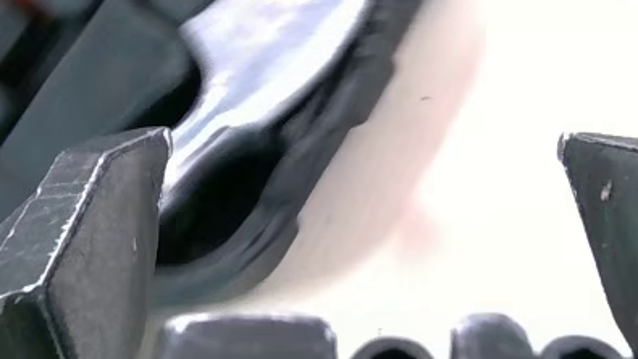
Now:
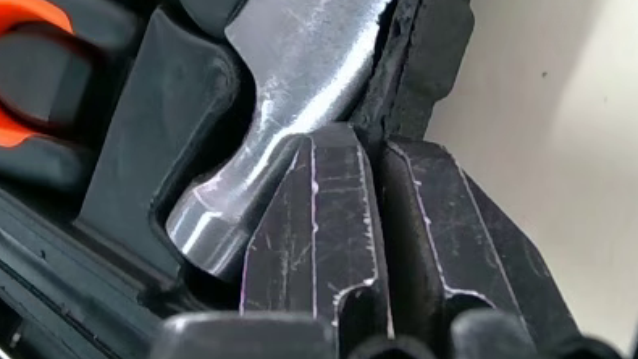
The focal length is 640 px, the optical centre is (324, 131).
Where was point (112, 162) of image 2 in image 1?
[43, 114]
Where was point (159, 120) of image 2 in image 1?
[99, 84]
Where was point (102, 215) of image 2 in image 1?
[25, 162]
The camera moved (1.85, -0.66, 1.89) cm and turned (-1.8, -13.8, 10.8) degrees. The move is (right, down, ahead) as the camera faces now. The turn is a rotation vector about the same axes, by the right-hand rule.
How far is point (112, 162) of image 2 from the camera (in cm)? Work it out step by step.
Match in image 1: (43, 114)
Lens distortion: small
Corrected for the turn = (43, 114) rotated by (1.8, 13.8, -10.8) degrees = (211, 131)
Disparity in x = 211 - 112 = 99 px
Pixels from centre = 211 - 324 = -113 px
Depth = (focal length × move right - pixels from centre × move ahead) / disparity = (640 × 1.85 - (-113) × 1.89) / 99 = (1184 - (-213.57)) / 99 = 1397.57 / 99 = 14.1 cm
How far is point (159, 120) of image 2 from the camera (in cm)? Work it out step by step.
Match in image 1: (99, 84)
Lens distortion: small
Corrected for the turn = (99, 84) rotated by (1.8, 13.8, -10.8) degrees = (254, 94)
Disparity in x = 254 - 159 = 95 px
Pixels from centre = 254 - 324 = -70 px
Depth = (focal length × move right - pixels from centre × move ahead) / disparity = (640 × 1.85 - (-70) × 1.89) / 95 = (1184 - (-132.3)) / 95 = 1316.3 / 95 = 13.9 cm
